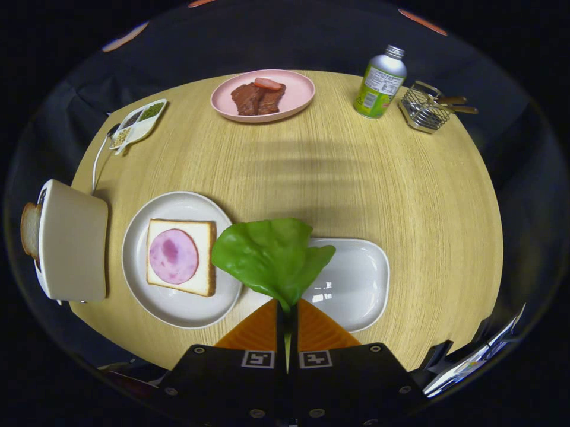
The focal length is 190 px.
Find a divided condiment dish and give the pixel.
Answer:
(139, 121)

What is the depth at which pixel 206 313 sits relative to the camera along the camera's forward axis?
0.698 ft

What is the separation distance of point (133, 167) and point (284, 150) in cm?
30.7

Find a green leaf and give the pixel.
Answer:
(270,256)

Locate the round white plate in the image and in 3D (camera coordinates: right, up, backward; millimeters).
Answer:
(167,305), at (-172, -151, -214)

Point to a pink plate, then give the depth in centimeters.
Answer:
[295, 101], 32.3 centimeters

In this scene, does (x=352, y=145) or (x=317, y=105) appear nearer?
(x=352, y=145)

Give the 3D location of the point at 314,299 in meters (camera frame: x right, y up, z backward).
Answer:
(0.037, -0.124, -0.222)

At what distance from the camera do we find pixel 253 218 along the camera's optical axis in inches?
10.27

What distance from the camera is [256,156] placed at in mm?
291

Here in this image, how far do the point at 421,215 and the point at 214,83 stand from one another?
0.581m

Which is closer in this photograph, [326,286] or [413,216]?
[326,286]

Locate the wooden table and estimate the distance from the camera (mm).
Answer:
(348,178), 275 mm

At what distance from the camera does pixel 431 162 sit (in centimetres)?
28.6

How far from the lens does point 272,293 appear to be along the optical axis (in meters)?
0.126

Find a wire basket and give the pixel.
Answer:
[424,108]

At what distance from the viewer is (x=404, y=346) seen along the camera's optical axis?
18.7 cm

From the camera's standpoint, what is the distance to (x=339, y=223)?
0.837 ft

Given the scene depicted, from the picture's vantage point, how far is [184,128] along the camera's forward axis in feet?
1.054

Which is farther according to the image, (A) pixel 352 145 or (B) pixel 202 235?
(A) pixel 352 145

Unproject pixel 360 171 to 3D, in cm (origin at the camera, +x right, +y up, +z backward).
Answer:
(11.5, 7.6, -27.9)

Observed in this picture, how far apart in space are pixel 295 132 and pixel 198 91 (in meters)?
0.329

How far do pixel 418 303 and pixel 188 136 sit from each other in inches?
20.20
